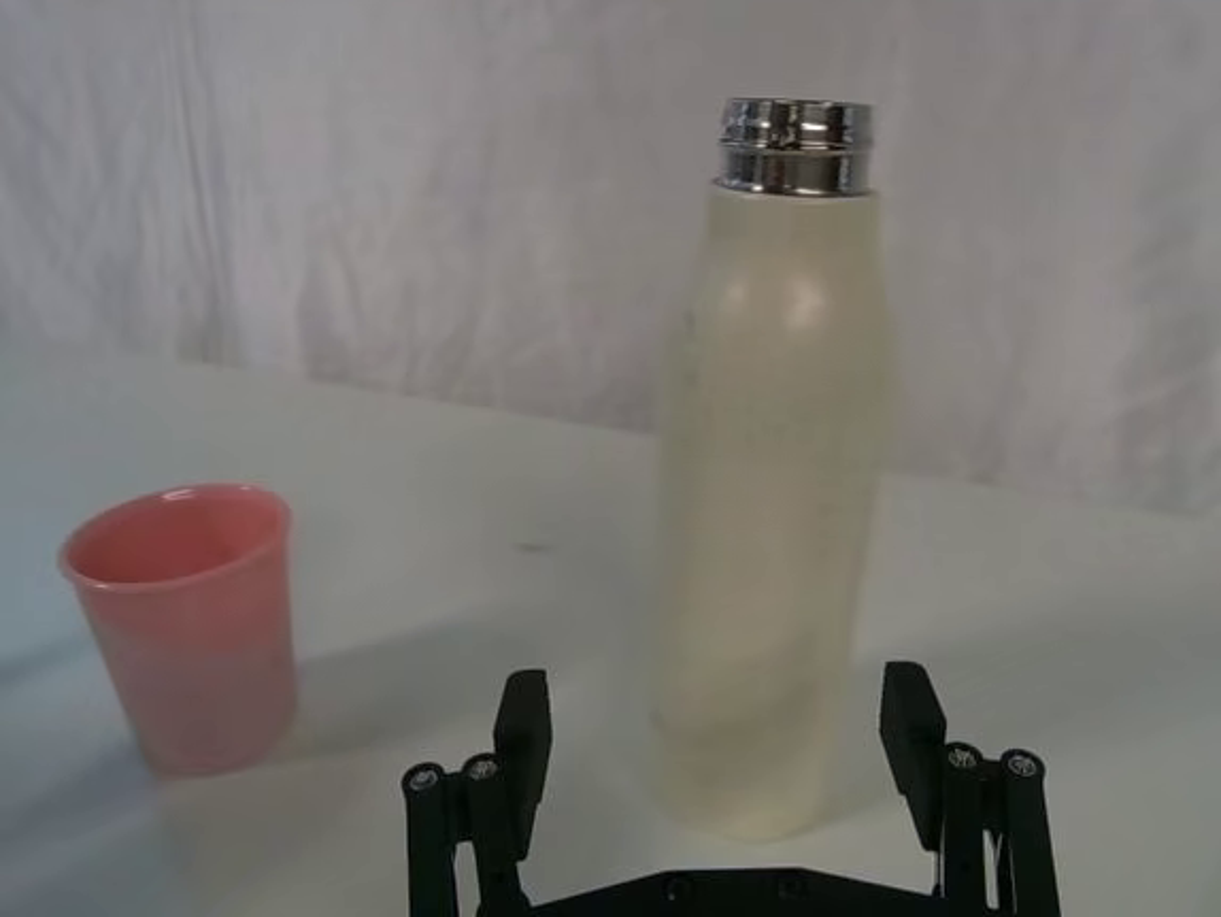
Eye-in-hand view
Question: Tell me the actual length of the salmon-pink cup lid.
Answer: approximately 10.0 cm

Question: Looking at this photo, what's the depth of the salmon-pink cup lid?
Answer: approximately 26.0 cm

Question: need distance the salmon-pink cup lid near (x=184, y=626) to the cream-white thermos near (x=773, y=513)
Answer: approximately 18.8 cm

